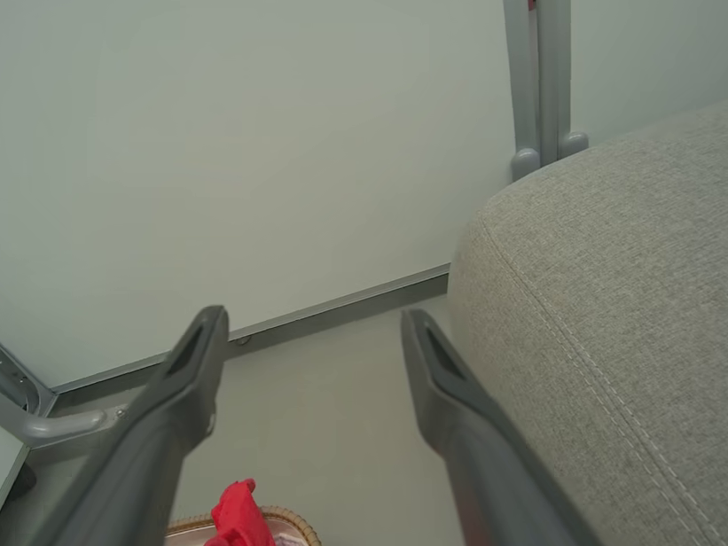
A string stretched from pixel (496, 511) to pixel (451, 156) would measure 0.644 m.
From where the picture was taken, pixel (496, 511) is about 0.065 m away.
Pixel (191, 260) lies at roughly 0.683 m from the camera.
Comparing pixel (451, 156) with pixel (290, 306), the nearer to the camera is pixel (451, 156).
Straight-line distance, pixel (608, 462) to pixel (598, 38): 0.580 m.
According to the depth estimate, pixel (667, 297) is 0.256 m from the camera.
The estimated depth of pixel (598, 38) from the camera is 0.609 m.
